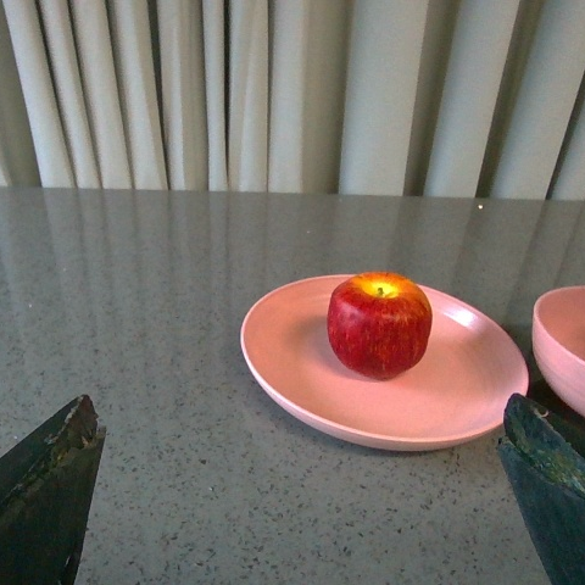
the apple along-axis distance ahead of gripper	7.2in
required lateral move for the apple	Right
